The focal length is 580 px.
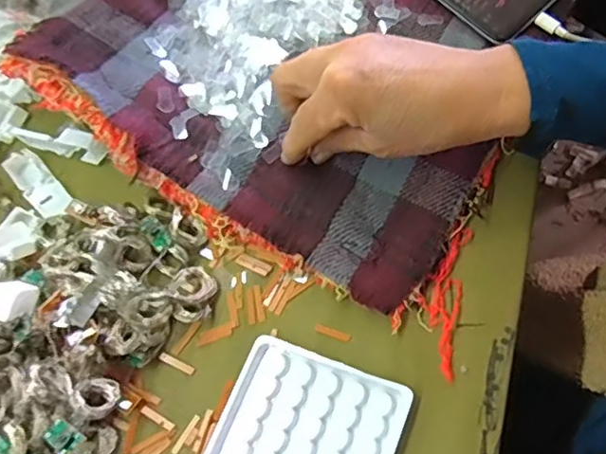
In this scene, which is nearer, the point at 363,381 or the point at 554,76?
the point at 554,76

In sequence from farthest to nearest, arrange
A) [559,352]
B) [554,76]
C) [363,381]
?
[559,352] > [363,381] > [554,76]

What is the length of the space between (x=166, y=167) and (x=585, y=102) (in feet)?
0.817

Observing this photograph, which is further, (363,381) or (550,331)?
(550,331)

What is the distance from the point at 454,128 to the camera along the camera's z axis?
0.970ft

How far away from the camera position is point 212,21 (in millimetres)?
407

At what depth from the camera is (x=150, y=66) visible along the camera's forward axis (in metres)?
0.406

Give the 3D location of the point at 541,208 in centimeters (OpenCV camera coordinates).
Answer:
(47.7, -3.4, 109.5)

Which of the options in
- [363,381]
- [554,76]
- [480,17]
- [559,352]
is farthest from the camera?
[559,352]

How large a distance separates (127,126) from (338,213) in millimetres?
134

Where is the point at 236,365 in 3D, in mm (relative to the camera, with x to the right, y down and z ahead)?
(-34, 77, 354)

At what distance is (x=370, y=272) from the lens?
0.331 meters

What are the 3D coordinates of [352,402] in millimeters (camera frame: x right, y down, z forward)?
(29, 95, 325)

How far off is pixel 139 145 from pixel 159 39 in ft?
0.290

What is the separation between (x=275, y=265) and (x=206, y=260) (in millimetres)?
44

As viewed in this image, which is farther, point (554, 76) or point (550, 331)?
point (550, 331)

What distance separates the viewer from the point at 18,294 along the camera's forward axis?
350mm

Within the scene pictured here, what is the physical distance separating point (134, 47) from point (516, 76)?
25.5 cm

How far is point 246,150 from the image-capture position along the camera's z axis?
37.8 centimetres

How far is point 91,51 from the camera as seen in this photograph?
399 millimetres

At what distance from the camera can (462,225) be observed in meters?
0.343

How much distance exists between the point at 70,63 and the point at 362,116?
0.643 feet

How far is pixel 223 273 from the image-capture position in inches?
14.70
